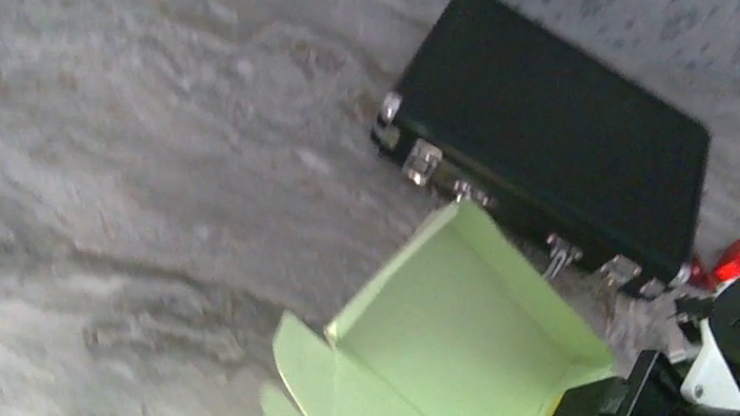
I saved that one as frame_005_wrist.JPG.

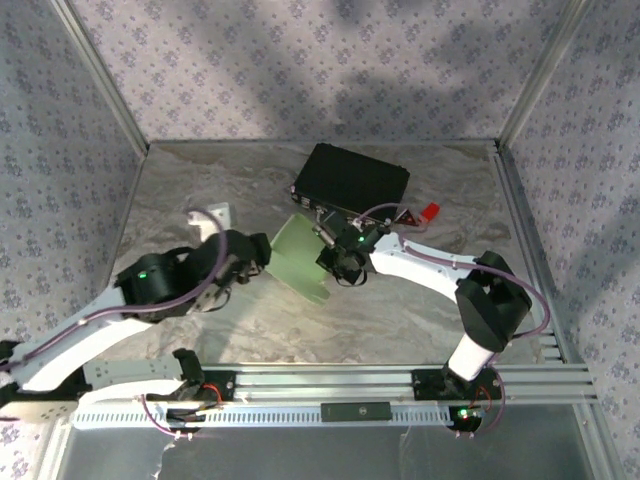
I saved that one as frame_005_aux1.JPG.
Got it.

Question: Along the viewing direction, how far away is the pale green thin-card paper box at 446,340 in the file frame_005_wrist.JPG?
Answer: 33.9 centimetres

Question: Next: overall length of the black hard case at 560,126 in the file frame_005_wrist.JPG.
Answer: 29.2 centimetres

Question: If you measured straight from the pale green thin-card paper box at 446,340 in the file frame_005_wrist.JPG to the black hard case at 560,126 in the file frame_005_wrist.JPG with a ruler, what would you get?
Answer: 26.2 centimetres

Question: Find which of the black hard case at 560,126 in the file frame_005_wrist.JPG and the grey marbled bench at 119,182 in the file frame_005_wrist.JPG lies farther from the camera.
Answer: the black hard case

